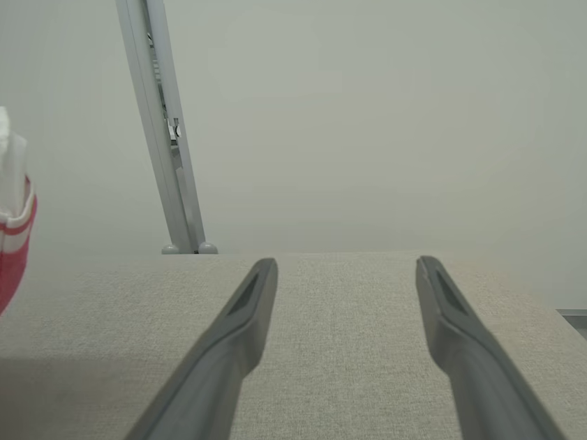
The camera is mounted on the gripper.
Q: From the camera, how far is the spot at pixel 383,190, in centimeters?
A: ~69.8 centimetres
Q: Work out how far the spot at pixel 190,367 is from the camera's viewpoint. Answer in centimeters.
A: ~7.1 centimetres
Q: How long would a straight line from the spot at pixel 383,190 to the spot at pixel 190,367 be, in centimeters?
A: ~66.6 centimetres
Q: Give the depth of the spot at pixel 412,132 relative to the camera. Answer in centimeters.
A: ~64.6 centimetres
